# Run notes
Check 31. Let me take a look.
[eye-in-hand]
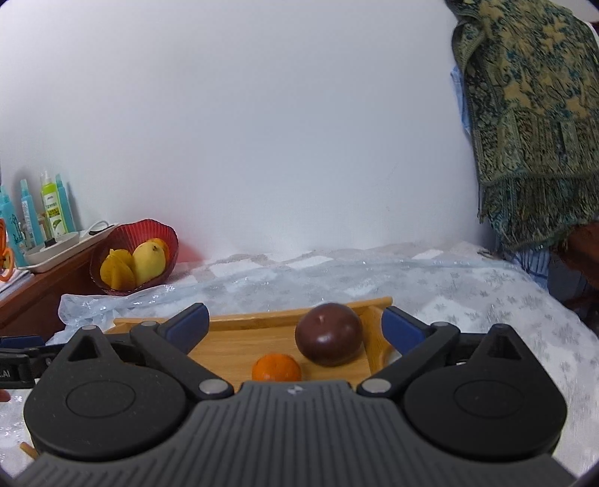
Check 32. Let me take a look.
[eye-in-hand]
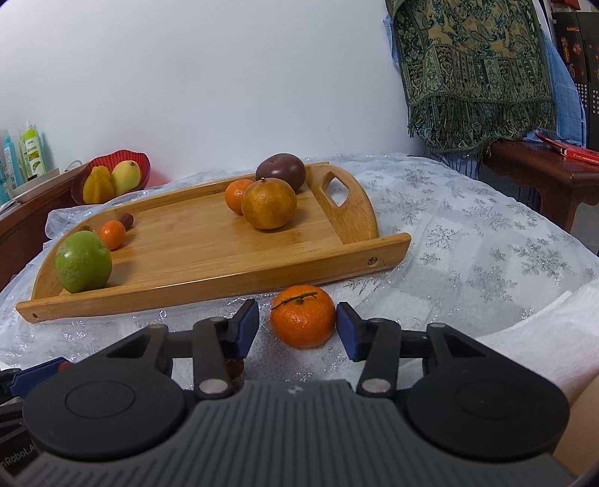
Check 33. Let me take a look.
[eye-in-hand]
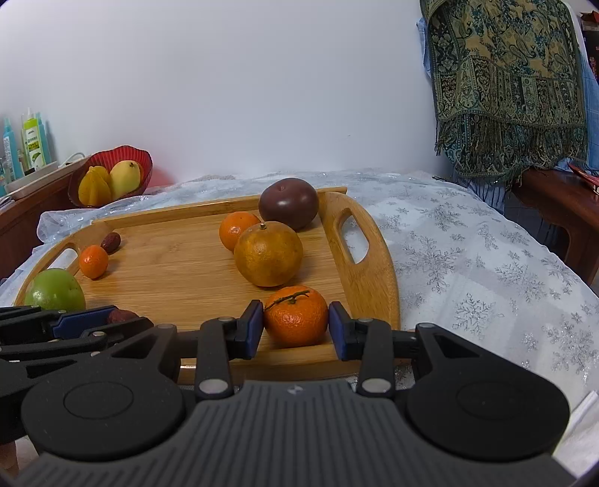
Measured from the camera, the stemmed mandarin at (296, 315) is 13.3 cm away.
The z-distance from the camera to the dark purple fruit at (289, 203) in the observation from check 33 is 27.3 cm.
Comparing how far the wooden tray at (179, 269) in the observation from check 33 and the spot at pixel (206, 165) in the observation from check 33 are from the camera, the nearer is the wooden tray at (179, 269) in the observation from check 33.
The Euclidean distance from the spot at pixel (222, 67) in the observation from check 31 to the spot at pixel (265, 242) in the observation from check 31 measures 42.0 cm.
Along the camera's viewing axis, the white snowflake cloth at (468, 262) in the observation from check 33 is 23.1 cm out.
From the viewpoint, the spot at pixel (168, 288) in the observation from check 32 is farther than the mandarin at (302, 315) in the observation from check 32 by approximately 3.1 cm.
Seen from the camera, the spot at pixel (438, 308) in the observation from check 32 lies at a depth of 16.3 cm.
